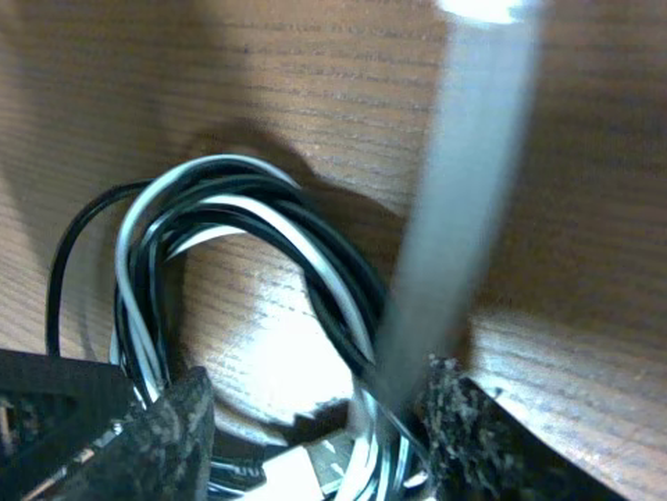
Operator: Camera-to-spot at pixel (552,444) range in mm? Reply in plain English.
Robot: The spot at pixel (552,444) lies at roughly 114 mm from the camera.
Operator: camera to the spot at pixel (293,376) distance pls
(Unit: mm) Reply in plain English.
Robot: The distance from the camera to the spot at pixel (293,376) is 138 mm.
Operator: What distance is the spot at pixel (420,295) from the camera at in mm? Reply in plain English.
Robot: The spot at pixel (420,295) lies at roughly 121 mm from the camera.
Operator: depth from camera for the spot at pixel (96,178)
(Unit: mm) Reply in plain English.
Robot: Along the camera's viewing axis, the spot at pixel (96,178) is 156 mm out.
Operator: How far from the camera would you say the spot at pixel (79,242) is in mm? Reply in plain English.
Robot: In this image, the depth of the spot at pixel (79,242) is roughly 163 mm.
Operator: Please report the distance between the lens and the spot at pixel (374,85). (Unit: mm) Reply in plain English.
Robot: The spot at pixel (374,85) appears at a camera distance of 118 mm.
